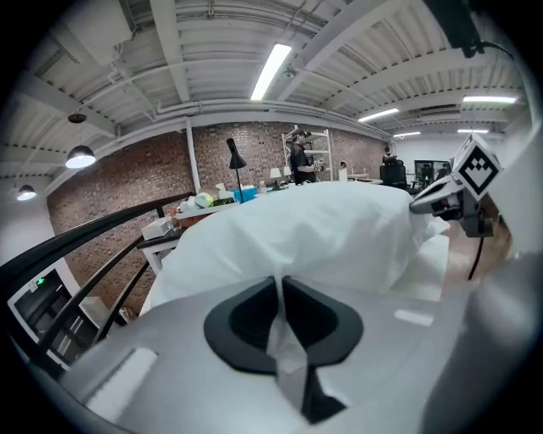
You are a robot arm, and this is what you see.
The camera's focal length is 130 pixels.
person position in the image = <299, 161>
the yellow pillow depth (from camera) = Can't see any yellow pillow.
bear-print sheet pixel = Not in frame.
